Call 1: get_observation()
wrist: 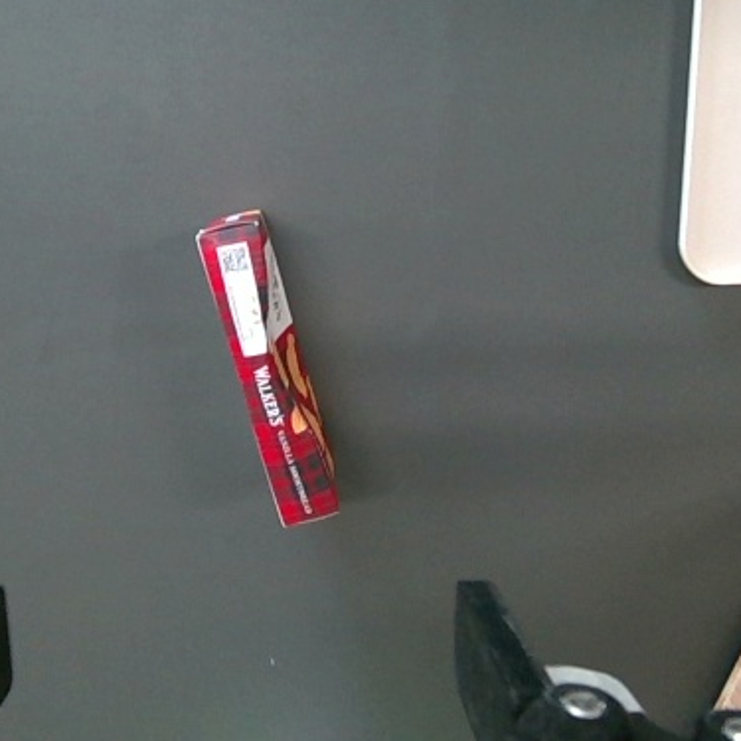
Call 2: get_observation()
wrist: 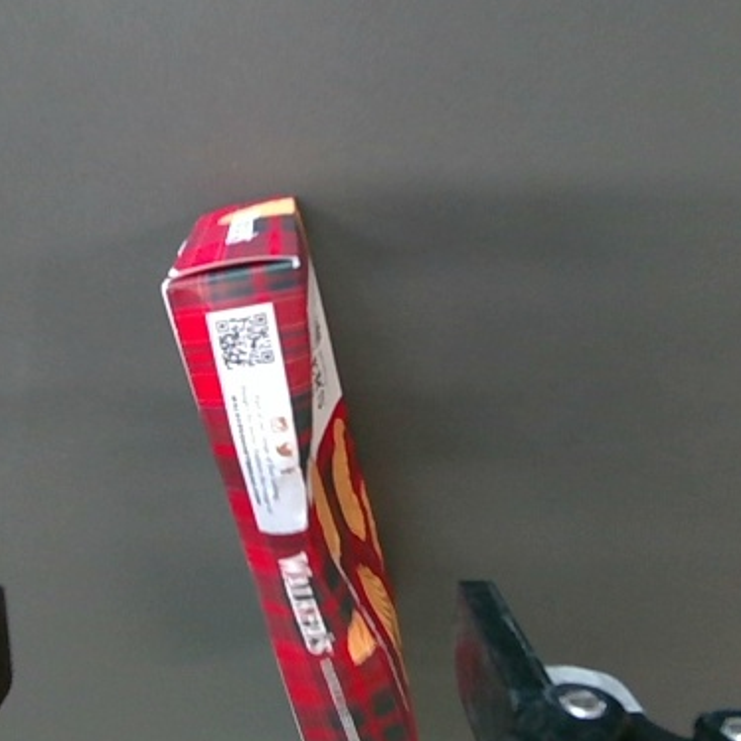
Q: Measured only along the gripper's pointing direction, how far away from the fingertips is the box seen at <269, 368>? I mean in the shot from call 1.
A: 33.7 cm
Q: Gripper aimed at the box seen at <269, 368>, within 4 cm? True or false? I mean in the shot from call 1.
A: True
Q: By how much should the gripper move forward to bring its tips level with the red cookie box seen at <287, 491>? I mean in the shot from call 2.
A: 7.8 cm
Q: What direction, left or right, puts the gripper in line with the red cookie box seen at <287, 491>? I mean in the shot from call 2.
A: Right
